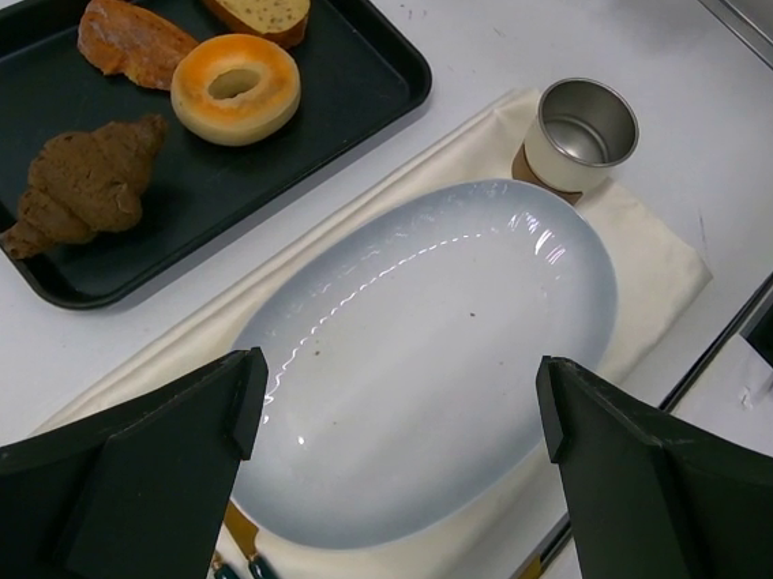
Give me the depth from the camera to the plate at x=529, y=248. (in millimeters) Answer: 426 millimeters
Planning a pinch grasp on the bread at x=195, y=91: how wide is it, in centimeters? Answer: 9.2 centimeters
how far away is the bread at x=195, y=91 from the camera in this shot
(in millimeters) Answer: 386 millimeters
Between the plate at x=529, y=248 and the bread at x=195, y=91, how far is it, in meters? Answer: 0.276 meters
